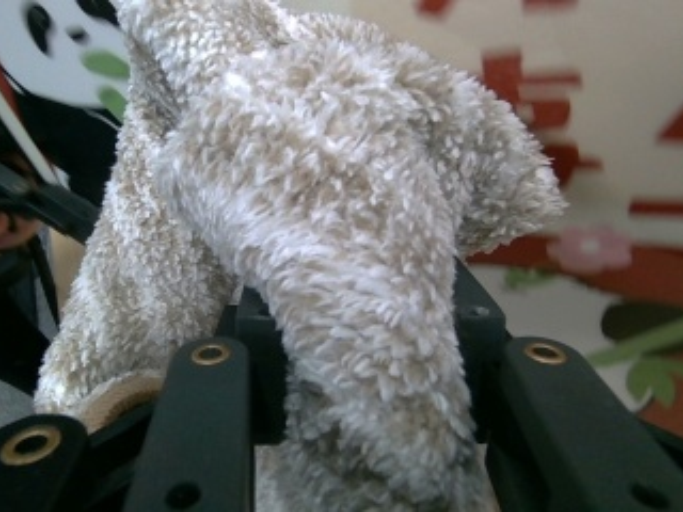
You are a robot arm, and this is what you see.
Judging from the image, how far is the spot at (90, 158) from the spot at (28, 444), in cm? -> That's roughly 17.4cm.
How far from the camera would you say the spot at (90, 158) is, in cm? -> Roughly 20.0cm.
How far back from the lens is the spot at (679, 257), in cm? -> Looks like 13.6cm.
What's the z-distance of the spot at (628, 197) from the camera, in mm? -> That's 130mm.
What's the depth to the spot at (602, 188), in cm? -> Estimated at 13.0cm.
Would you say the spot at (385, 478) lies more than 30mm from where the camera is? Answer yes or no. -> yes
